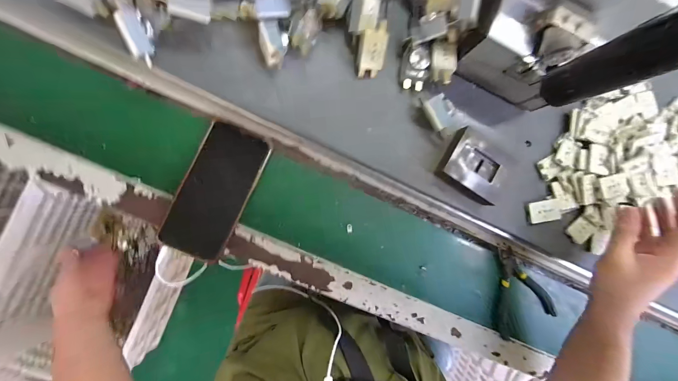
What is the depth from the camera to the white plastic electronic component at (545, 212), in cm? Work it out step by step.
Edge pixels: (528, 214), (560, 208)
Real size across the view ~ 4.2 cm
Size in pixels = sqrt((560 - 528)**2 + (214 - 208)**2) = 33 px
Focal length ~ 290 px
Distance from the camera = focal length * real size / size in pixels = 290 * 4.2 / 33 = 36.9 cm
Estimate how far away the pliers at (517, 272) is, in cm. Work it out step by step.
Edge pixels: (507, 248), (507, 338)
Real size across the view ~ 13.0 cm
Size in pixels = 338 - 248 = 90 px
Distance from the camera = focal length * real size / size in pixels = 290 * 13.0 / 90 = 41.9 cm
